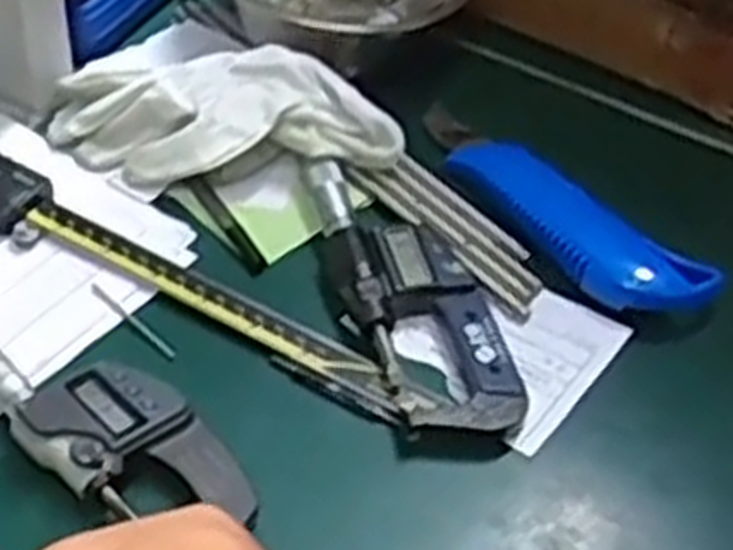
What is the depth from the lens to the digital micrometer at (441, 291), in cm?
56.1
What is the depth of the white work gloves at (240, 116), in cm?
60.3
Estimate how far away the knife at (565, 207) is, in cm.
59.1
